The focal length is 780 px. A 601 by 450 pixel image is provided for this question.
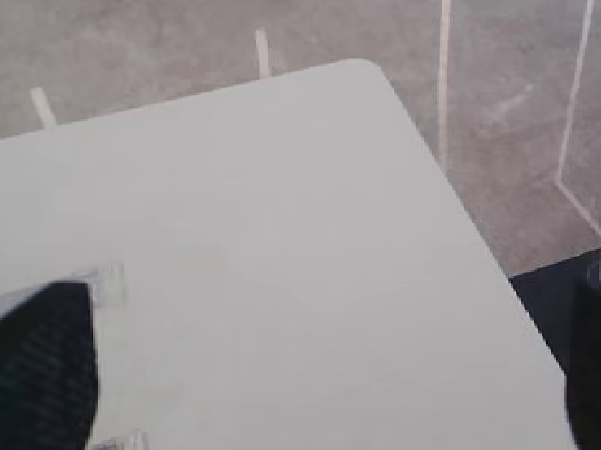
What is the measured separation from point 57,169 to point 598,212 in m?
1.338

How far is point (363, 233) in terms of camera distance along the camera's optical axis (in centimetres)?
62.0

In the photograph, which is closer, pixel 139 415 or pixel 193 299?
pixel 139 415

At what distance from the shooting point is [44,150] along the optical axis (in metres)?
0.727

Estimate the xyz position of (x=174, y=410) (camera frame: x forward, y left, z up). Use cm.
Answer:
(53.2, 8.3, -12.1)

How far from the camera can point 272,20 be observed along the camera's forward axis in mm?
2386

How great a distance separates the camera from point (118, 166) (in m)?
0.702

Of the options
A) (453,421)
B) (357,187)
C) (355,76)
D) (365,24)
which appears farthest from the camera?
(365,24)

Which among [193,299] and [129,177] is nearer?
[193,299]

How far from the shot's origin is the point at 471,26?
7.505 ft

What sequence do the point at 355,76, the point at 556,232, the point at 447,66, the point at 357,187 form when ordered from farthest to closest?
the point at 447,66, the point at 556,232, the point at 355,76, the point at 357,187

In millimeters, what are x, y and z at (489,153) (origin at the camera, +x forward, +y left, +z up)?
(1896, -463, 175)

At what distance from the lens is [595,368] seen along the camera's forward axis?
0.364ft

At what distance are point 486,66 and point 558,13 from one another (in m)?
0.349

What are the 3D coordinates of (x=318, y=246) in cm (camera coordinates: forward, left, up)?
(61.6, -1.5, -1.7)

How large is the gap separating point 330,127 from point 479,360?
271 millimetres

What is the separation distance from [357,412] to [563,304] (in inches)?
38.52

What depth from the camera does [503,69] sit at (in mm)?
2128

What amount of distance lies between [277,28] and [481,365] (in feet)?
6.437

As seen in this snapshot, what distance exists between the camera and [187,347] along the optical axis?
563 millimetres

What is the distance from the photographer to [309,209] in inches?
25.39

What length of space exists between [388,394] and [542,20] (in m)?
2.008

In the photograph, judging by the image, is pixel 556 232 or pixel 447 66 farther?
pixel 447 66
